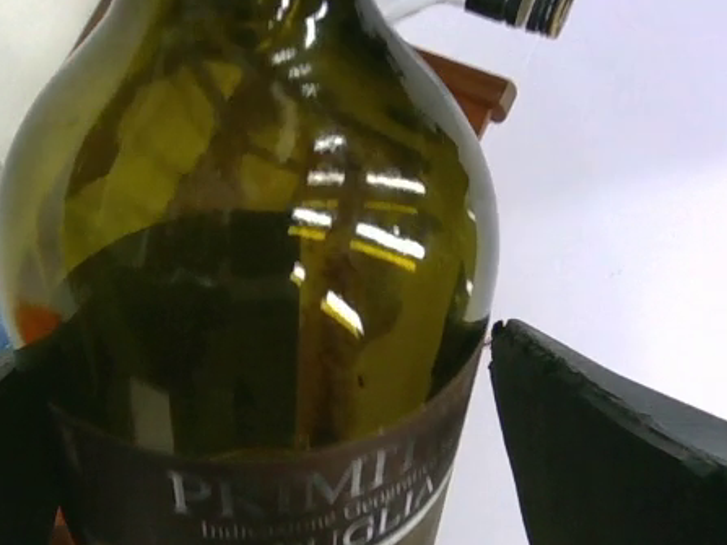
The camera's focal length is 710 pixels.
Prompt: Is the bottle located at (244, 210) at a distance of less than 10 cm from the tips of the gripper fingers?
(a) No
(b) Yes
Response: (b)

